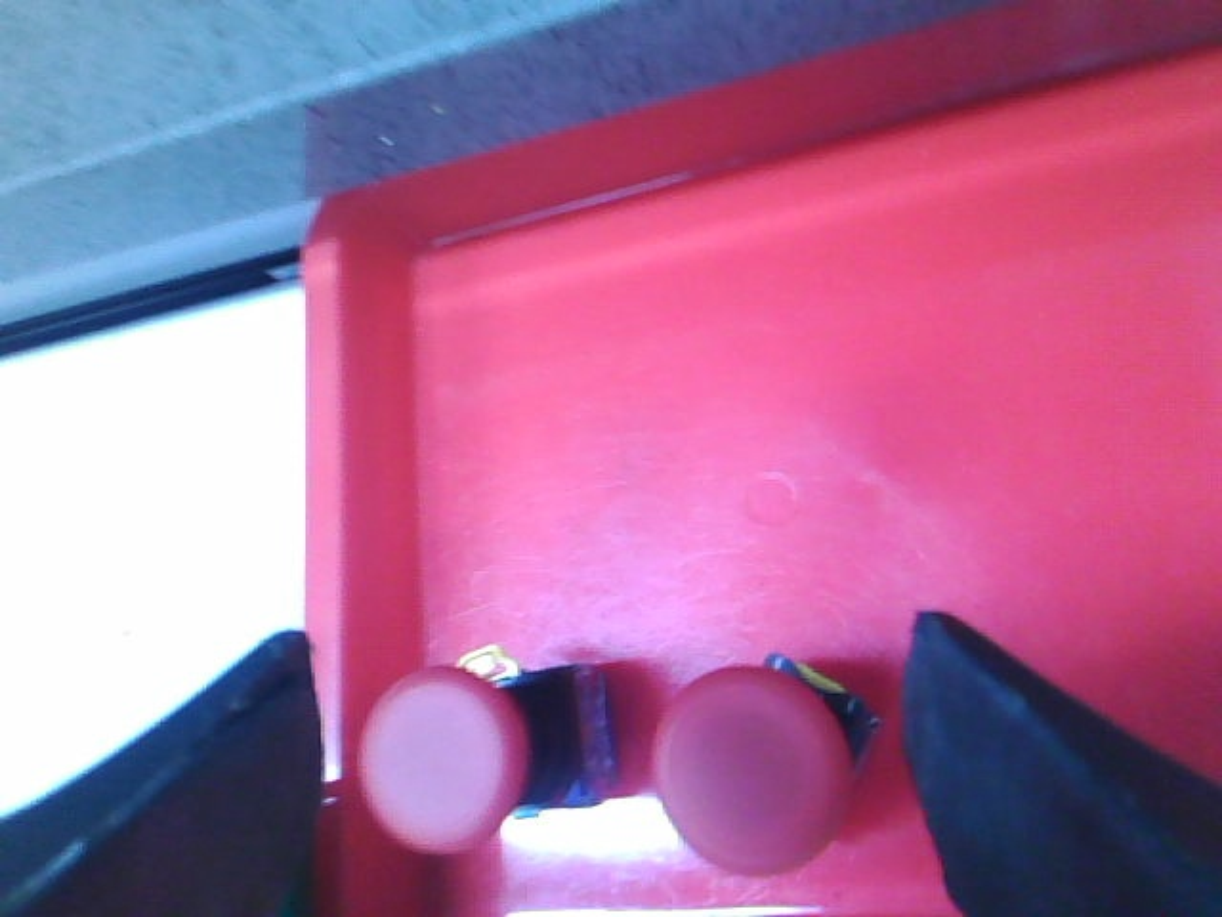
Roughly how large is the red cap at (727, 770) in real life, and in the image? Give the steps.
Real size ≈ 3.7 cm
Edge pixels: (655, 770), (850, 770)
Size in the image = 850 − 655 = 195 px
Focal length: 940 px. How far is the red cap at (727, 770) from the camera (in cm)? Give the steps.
Depth = focal length × real size ÷ size in the image = 940 × 3.7 ÷ 195 = 17.8 cm
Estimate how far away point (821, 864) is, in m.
0.238
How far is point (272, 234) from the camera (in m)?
0.320
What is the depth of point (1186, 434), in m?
0.236
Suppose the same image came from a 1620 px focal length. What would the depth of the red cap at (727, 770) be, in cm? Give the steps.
Depth = focal length × real size ÷ size in the image = 1620 × 3.7 ÷ 195 = 30.7 cm
